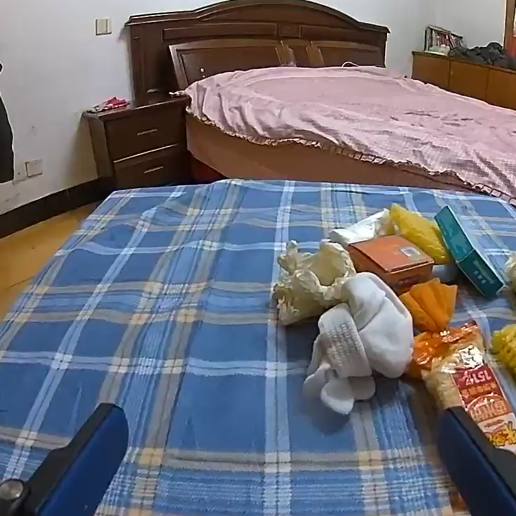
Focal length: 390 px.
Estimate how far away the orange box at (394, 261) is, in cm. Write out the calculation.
Actual size ≈ 5.6 cm
Opposite edges: (356, 242), (429, 279)
Apparent size = √((429 - 356)² + (279 - 242)²) = 82 px
Distance = focal length · actual size / apparent size = 390 · 5.6 / 82 = 26.6 cm
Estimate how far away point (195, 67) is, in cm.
176.3
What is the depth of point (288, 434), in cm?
19.8
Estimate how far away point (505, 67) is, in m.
2.38
